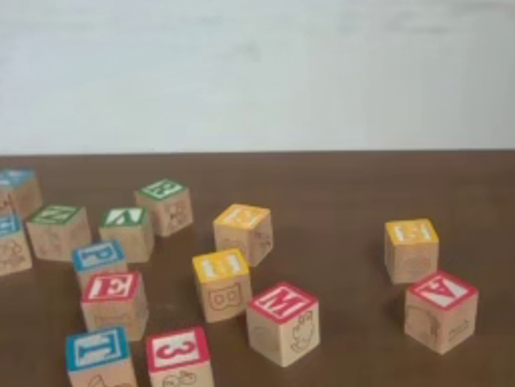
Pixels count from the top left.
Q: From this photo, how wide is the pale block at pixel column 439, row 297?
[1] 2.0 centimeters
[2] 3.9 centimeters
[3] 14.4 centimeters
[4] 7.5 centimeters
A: [2]
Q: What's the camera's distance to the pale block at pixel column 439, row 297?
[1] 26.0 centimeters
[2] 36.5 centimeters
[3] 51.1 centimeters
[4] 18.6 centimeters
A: [2]
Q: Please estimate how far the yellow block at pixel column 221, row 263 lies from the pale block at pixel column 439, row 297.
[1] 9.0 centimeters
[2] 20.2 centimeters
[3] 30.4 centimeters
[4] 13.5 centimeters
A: [4]
